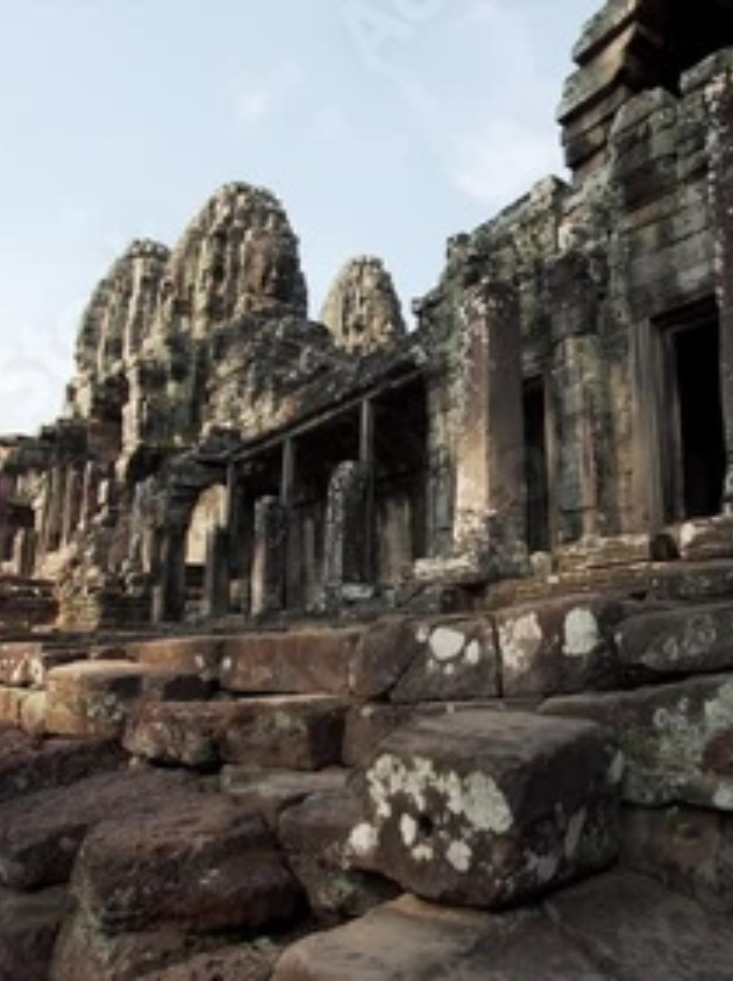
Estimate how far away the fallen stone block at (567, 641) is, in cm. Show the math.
Edge pixels: (494, 615), (625, 615)
True size ≈ 36.8 cm
Size in the image = 625 − 494 = 131 px
Focal length ≈ 790 px
Depth = focal length × true size / size in the image = 790 × 36.8 / 131 = 221.9 cm
